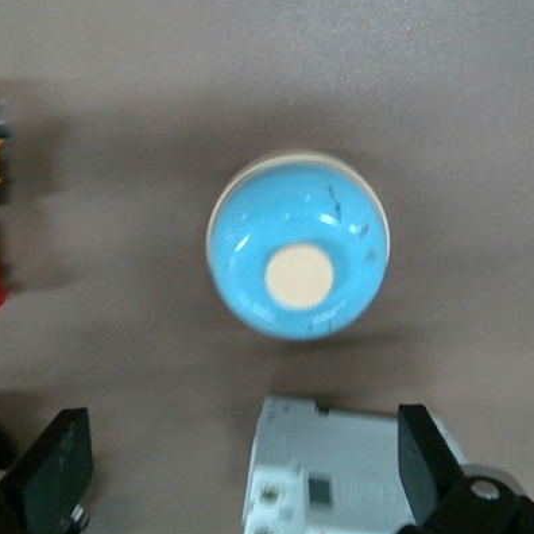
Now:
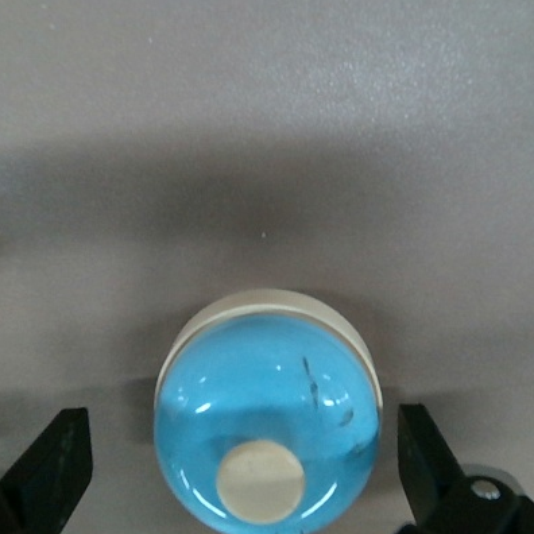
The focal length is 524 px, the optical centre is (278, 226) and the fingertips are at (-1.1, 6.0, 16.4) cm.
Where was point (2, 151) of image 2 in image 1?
[74, 41]
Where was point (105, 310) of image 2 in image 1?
[164, 173]
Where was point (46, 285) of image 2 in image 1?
[114, 153]
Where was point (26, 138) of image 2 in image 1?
[94, 28]
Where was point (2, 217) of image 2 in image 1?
[76, 96]
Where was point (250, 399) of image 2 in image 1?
[288, 216]
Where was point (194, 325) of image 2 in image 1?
[238, 177]
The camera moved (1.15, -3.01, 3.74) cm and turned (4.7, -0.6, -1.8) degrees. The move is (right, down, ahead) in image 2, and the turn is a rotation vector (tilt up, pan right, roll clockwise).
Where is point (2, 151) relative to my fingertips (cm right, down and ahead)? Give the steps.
Same point in image 1: (74, 41)
Lens distortion: small
Corrected for the turn = (74, 41) rotated by (-4.7, 0.6, 1.8) degrees = (90, 83)
Disparity in x = 90 - 2 = 88 px
Pixels from centre = 90 - 278 = -188 px
Depth = (focal length * move right - pixels from centre * move ahead) / disparity = (524 * 1.15 - (-188) * 3.74) / 88 = (602.6 - (-703.12)) / 88 = 1305.72 / 88 = 14.8 cm
Right of the camera = (x - centre x) * depth / focal length = (2 - 278) * 14.8 / 524 = -7.8 cm
Down from the camera = (y - centre y) * depth / focal length = (151 - 226) * 14.8 / 524 = -2.1 cm
Offset = (right, down, depth) - fingertips = (-7.8, -2.1, 14.8) - (-1.1, 6.0, 16.4) = (-6.7, -8.1, -1.6) cm
Between the fingers? no
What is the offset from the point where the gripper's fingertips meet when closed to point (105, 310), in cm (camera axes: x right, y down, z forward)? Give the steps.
Same point in image 1: (164, 173)
Lens distortion: small
Corrected for the turn = (164, 173) rotated by (-4.7, 0.6, 1.8) degrees = (171, 213)
Disparity in y = 213 - 310 = -97 px
Pixels from centre = 213 - 226 = -13 px
Depth = (focal length * move down - pixels from centre * move ahead) / disparity = (524 * (-3.01) - (-13) * 3.74) / (-97) = (-1577.24 - (-48.62)) / (-97) = -1528.62 / (-97) = 15.8 cm
Right of the camera = (x - centre x) * depth / focal length = (105 - 278) * 15.8 / 524 = -5.2 cm
Down from the camera = (y - centre y) * depth / focal length = (310 - 226) * 15.8 / 524 = 2.5 cm
Offset = (right, down, depth) - fingertips = (-5.2, 2.5, 15.8) - (-1.1, 6.0, 16.4) = (-4.1, -3.5, -0.6) cm
Between the fingers? no
